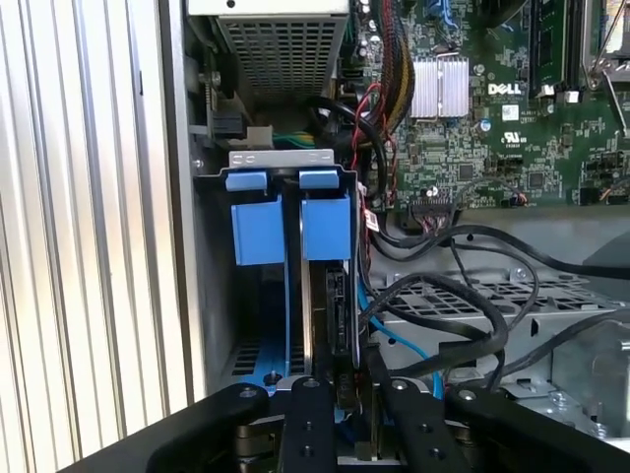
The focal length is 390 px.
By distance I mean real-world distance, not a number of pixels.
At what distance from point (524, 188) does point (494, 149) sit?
41 mm

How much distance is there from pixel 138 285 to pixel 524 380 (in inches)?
11.50

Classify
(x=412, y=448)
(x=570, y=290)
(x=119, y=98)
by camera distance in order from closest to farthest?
1. (x=412, y=448)
2. (x=570, y=290)
3. (x=119, y=98)

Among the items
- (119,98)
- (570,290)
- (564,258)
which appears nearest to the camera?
(570,290)

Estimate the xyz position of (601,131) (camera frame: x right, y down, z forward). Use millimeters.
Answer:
(232, -89, 311)

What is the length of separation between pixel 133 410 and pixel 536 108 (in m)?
0.413

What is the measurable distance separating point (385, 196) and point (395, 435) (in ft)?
0.760

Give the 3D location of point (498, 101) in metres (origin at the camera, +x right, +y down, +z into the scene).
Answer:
(0.144, -0.110, 0.302)

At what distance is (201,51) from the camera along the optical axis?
0.171 m

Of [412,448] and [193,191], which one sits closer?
[412,448]

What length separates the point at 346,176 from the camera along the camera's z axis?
16.8 centimetres

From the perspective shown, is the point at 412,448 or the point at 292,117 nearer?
the point at 412,448

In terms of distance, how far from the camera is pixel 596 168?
12.33 inches

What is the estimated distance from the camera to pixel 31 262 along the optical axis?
31.1cm

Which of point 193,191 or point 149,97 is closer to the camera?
point 193,191

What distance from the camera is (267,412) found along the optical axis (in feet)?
0.335

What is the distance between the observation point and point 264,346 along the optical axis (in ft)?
0.827

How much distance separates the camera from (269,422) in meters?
0.098

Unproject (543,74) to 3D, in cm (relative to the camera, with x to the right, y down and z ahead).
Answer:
(17.1, -12.5, 28.8)

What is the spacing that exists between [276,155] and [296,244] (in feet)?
0.135

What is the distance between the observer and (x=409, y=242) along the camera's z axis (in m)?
0.306

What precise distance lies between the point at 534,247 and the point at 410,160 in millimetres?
126

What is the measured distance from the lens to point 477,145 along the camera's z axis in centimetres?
30.5
